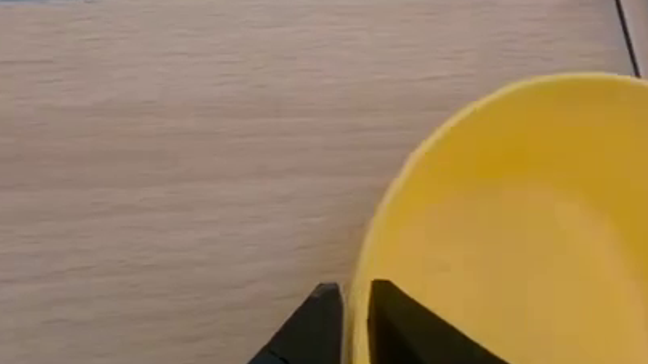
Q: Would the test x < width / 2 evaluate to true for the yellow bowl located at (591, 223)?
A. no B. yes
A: A
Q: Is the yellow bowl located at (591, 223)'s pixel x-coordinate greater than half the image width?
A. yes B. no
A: A
